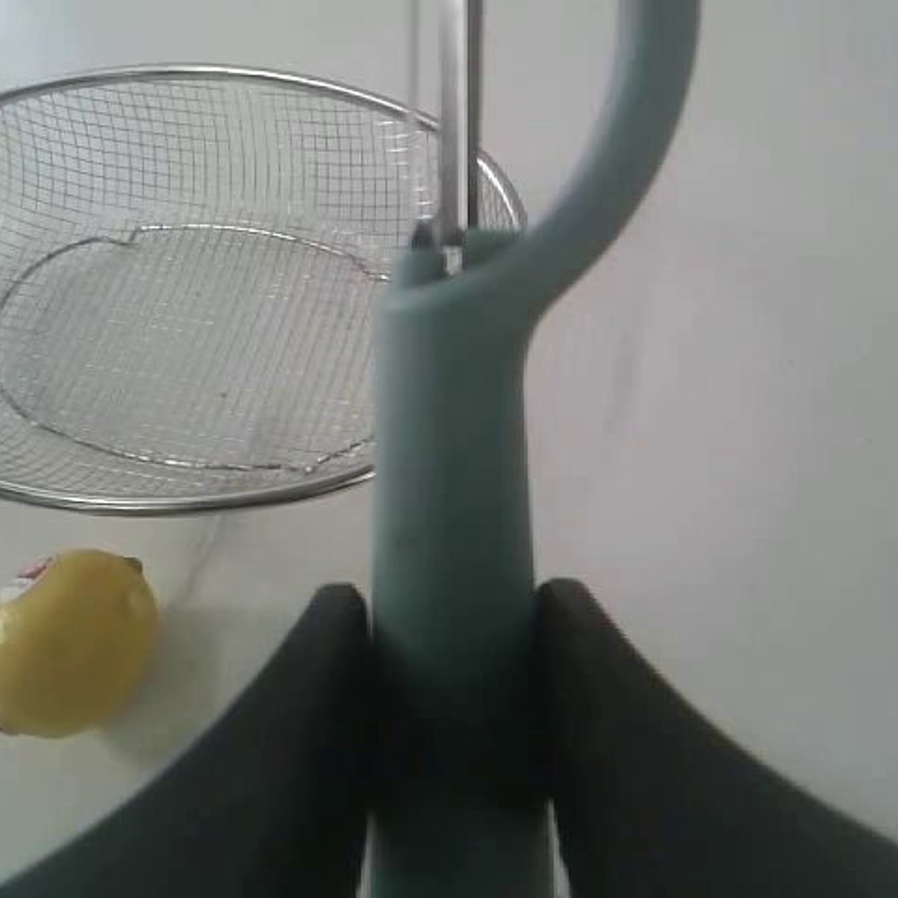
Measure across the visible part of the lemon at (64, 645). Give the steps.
True size ≈ 5.8 cm
Endpoints: (34, 565), (94, 725)
Size in the image = √((94 − 34)² + (725 − 565)²) = 171 px
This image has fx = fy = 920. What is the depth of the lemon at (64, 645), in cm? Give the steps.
Depth = focal length × true size / size in the image = 920 × 5.8 / 171 = 31.2 cm
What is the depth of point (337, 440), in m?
0.392
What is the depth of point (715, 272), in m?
0.412
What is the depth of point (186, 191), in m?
0.466
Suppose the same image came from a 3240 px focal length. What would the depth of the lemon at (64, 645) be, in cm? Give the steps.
Depth = focal length × true size / size in the image = 3240 × 5.8 / 171 = 109.9 cm
